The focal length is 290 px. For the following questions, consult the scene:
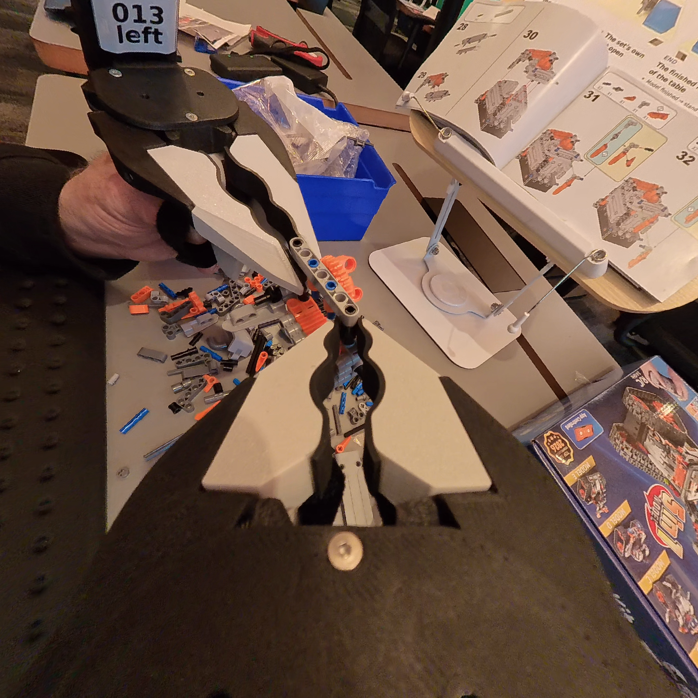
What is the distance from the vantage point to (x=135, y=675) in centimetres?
3.7

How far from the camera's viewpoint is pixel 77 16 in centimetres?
14.4

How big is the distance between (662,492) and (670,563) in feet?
0.214

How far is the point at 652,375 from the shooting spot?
38.7 cm

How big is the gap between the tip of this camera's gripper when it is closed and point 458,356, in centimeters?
27.5

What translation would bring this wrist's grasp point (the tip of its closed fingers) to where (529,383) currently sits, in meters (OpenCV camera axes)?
(0.245, 0.062, 0.247)

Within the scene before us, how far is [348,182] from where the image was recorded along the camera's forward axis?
352 mm

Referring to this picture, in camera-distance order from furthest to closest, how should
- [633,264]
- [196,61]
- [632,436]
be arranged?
[196,61] > [632,436] > [633,264]

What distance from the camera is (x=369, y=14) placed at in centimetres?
202.1

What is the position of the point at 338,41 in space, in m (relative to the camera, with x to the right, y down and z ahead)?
(-0.033, -0.931, 0.888)

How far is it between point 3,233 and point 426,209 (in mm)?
579

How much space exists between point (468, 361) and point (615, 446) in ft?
0.544

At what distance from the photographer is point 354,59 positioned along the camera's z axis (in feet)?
2.749

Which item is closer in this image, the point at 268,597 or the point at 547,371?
the point at 268,597

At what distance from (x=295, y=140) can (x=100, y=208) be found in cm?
28.7

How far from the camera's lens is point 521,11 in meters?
0.285

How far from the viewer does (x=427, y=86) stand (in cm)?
32.9

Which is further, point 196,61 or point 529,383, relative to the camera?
point 196,61

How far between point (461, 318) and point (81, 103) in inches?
26.03

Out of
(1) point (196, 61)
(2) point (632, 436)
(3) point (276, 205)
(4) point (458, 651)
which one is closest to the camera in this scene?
(4) point (458, 651)

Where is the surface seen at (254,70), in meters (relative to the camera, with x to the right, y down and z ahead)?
(-0.180, -0.530, 0.557)

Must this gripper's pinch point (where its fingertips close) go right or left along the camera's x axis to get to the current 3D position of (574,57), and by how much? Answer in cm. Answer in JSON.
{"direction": "right", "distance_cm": 20.0}

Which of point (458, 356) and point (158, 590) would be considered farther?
point (458, 356)

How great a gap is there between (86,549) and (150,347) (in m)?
0.163

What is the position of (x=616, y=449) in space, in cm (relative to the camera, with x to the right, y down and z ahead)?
(27.2, 10.2, 29.8)

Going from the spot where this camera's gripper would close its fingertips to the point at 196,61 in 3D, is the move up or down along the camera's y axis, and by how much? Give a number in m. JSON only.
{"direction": "up", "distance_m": 0.531}

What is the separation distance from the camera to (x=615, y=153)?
262 millimetres
